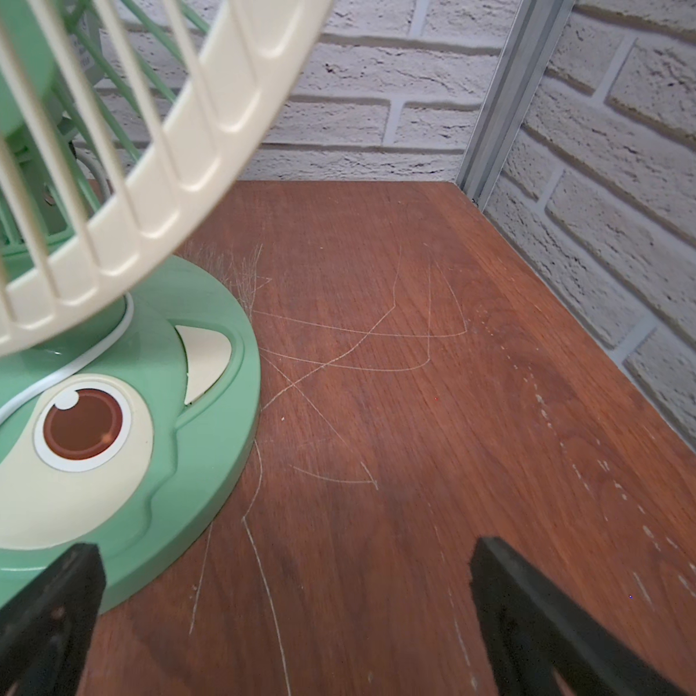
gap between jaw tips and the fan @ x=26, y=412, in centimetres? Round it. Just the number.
15
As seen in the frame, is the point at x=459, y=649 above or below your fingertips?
below
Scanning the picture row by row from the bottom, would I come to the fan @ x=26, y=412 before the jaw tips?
no
